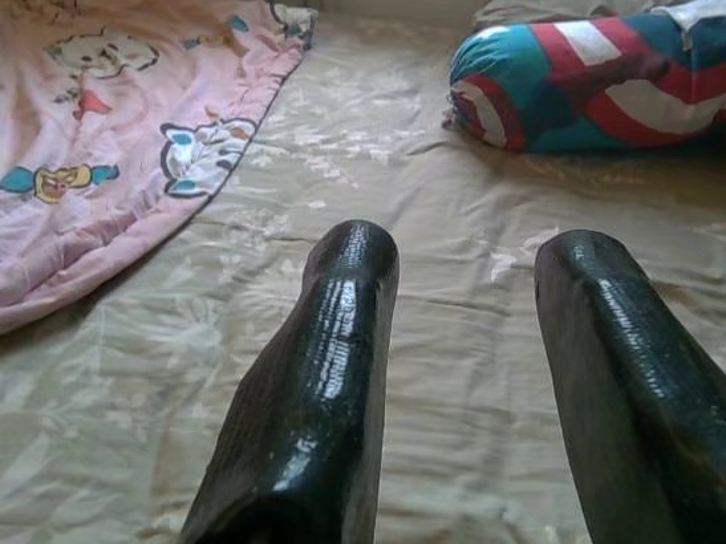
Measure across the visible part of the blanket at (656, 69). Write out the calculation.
True size ≈ 20.6 cm
Edge pixels: (646, 13), (671, 144)
Size in pixels = √((671 − 646)² + (144 − 13)²) = 133 px
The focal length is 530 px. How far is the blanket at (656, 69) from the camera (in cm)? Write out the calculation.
Distance from the camera = focal length × true size ÷ size in pixels = 530 × 20.6 ÷ 133 = 82.1 cm
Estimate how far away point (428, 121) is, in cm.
91.9
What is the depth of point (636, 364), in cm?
6.4
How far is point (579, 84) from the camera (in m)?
0.783
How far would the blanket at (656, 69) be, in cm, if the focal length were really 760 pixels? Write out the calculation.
Distance from the camera = focal length × true size ÷ size in pixels = 760 × 20.6 ÷ 133 = 117.7 cm
